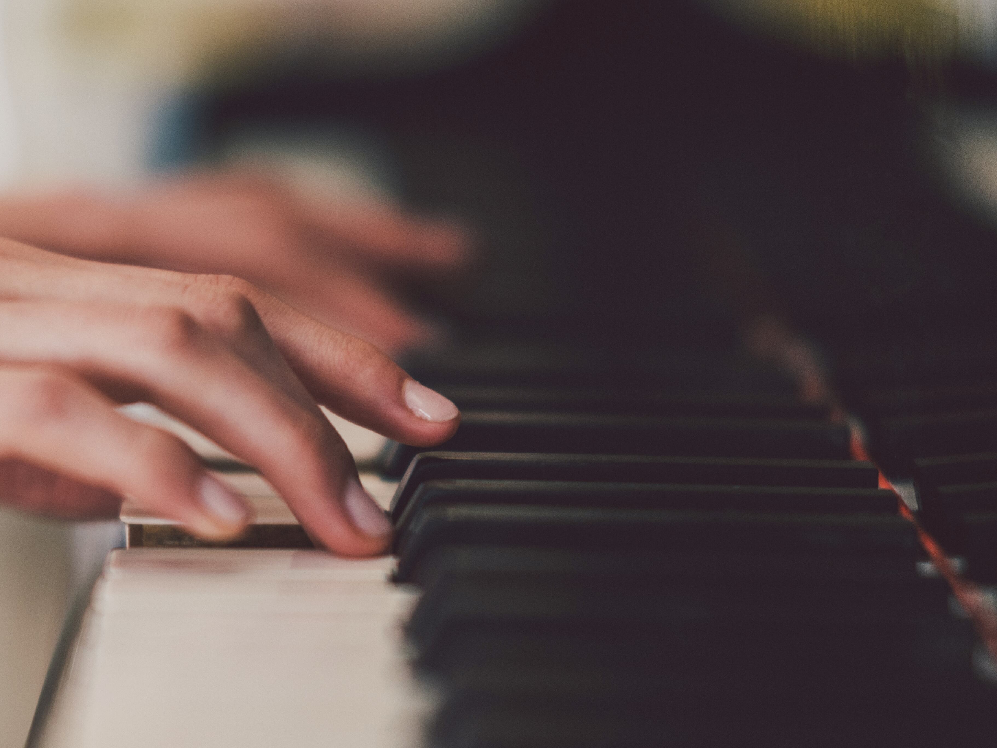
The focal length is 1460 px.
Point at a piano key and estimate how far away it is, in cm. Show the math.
Position in the image: (690, 632)
Opposite edges: (411, 628), (970, 632)
Size in the image = sqrt((970 - 411)^2 + (632 - 628)^2) = 559 px
Real size: about 9.3 cm
Depth = focal length * real size / size in the image = 1460 * 9.3 / 559 = 24.3 cm
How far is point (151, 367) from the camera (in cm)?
27.2
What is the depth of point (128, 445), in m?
0.26
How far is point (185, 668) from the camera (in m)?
0.24
